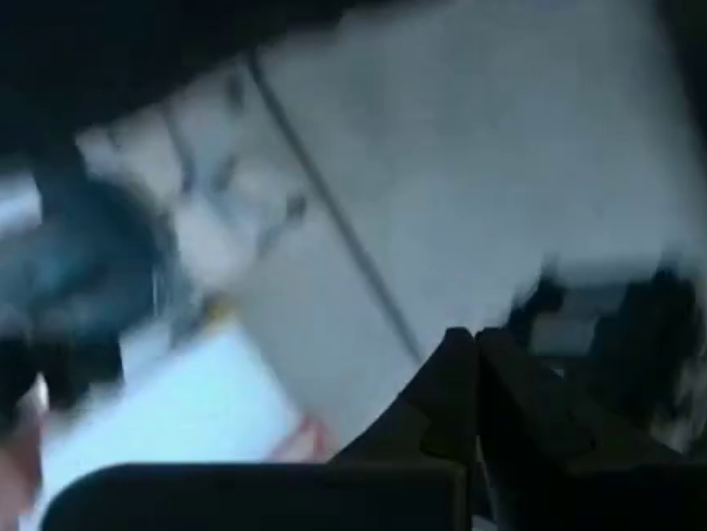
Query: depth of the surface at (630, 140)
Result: 11.2 centimeters
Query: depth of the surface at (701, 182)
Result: 10.2 centimeters
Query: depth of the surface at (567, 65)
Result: 11.4 centimeters
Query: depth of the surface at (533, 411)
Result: 6.8 centimeters
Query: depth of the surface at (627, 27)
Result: 9.8 centimeters
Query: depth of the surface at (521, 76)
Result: 12.9 centimeters
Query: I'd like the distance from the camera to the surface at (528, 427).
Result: 6.5 centimeters
